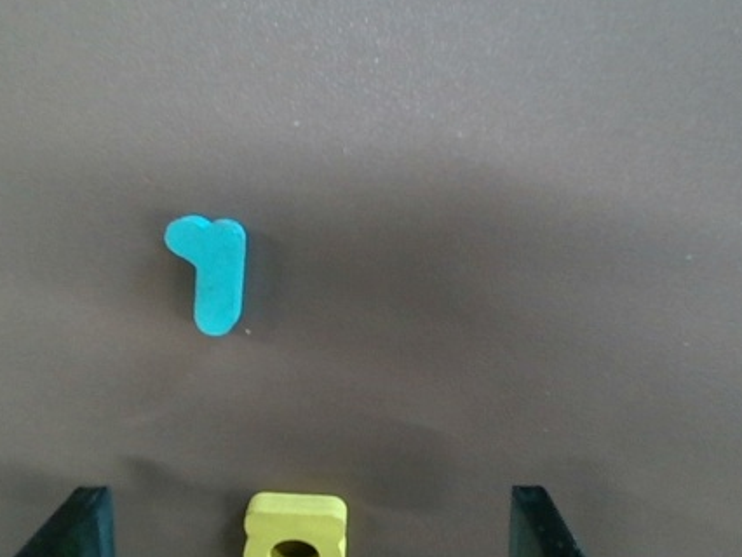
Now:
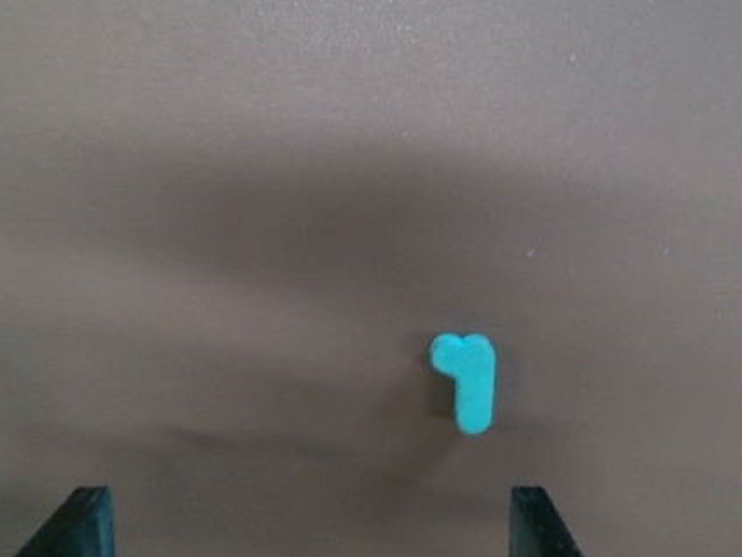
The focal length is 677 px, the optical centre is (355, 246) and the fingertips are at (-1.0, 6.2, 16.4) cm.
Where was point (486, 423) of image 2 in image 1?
[230, 324]
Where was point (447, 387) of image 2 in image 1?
[190, 277]
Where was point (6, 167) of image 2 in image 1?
out of view
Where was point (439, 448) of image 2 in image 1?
[183, 354]
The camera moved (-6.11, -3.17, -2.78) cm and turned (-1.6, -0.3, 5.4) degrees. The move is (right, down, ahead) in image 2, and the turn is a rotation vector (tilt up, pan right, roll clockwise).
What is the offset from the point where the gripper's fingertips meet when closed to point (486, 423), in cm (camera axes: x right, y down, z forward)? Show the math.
Match in image 1: (230, 324)
Lens distortion: small
Without the rotation = (230, 324) rotated by (1.6, 0.3, -5.4) degrees = (241, 316)
Disparity in x = 241 − 486 = -245 px
Pixels from centre = 241 − 355 = -114 px
Depth = (focal length × move right − pixels from centre × move ahead) ÷ disparity = (677 × (-6.11) − (-114) × (-2.78)) ÷ (-245) = (-4136.47 − 316.92) ÷ (-245) = -4453.39 ÷ (-245) = 18.2 cm
Right of the camera = (x − centre x) × depth ÷ focal length = (486 − 355) × 18.2 ÷ 677 = 3.5 cm
Down from the camera = (y − centre y) × depth ÷ focal length = (423 − 246) × 18.2 ÷ 677 = 4.8 cm
From the fingertips = (right, down, depth) − fingertips = (3.5, 4.8, 18.2) − (-1.0, 6.2, 16.4) = (4.5, -1.4, 1.8) cm
Would closing now pinch that exact spot? no
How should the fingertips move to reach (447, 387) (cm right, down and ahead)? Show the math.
Match in image 1: (190, 277)
Lens distortion: small
Without the rotation = (190, 277) rotated by (1.6, 0.3, -5.4) degrees = (197, 273)
Disparity in x = 197 − 447 = -250 px
Pixels from centre = 197 − 355 = -158 px
Depth = (focal length × move right − pixels from centre × move ahead) ÷ disparity = (677 × (-6.11) − (-158) × (-2.78)) ÷ (-250) = (-4136.47 − 439.24) ÷ (-250) = -4575.71 ÷ (-250) = 18.3 cm
Right of the camera = (x − centre x) × depth ÷ focal length = (447 − 355) × 18.3 ÷ 677 = 2.5 cm
Down from the camera = (y − centre y) × depth ÷ focal length = (387 − 246) × 18.3 ÷ 677 = 3.8 cm
From the fingertips = (right, down, depth) − fingertips = (2.5, 3.8, 18.3) − (-1.0, 6.2, 16.4) = (3.5, -2.4, 1.9) cm
Would closing now pinch that exact spot? no
